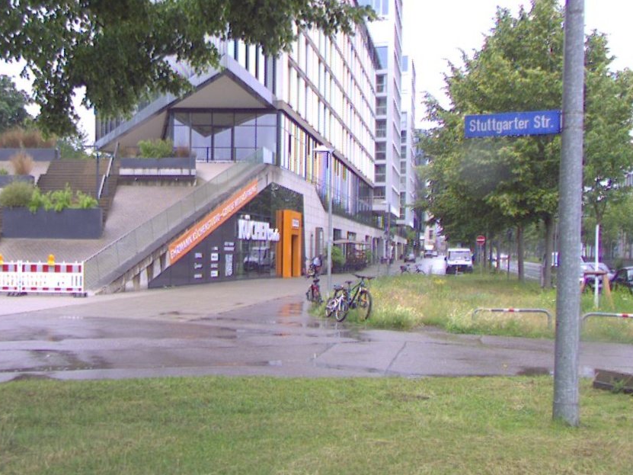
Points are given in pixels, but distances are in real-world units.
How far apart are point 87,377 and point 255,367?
2435 mm

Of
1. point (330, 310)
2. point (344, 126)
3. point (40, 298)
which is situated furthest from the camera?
point (344, 126)

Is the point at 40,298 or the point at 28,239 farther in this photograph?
the point at 28,239

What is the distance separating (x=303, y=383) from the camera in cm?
904

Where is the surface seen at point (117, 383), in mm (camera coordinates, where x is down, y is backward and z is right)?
(1596, -8344, -2252)

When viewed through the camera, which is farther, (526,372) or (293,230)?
(293,230)

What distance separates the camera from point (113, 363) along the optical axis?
10.1m

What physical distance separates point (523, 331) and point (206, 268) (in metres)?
19.6

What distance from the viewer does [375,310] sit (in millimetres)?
17713

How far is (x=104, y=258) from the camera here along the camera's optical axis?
1069 inches

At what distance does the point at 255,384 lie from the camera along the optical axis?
29.0ft

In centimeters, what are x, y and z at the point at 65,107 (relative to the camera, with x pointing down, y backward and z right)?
(-147, -842, -288)

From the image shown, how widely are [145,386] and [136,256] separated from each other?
19.7 meters

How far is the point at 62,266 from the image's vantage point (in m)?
23.3

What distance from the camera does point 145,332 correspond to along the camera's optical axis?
1358 centimetres

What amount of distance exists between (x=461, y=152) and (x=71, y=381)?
2238cm

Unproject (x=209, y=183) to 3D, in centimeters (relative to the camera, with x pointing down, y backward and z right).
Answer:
(-265, -3822, -544)

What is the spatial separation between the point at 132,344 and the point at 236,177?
2815 cm

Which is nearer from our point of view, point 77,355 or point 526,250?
point 77,355

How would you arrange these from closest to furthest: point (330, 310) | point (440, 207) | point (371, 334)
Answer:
point (371, 334) < point (330, 310) < point (440, 207)

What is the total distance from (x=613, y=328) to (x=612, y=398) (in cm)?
782

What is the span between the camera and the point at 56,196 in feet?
95.3

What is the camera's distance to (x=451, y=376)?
10.2 m
